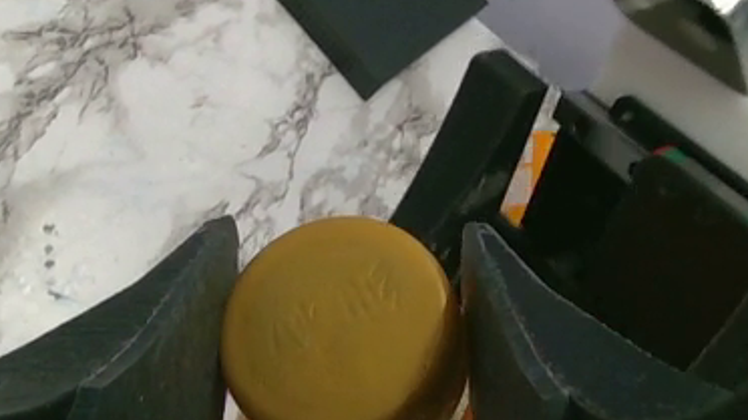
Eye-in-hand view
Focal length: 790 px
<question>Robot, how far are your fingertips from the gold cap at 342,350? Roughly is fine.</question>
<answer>Around 1 in.</answer>
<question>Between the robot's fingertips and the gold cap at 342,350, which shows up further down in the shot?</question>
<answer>The gold cap at 342,350.</answer>
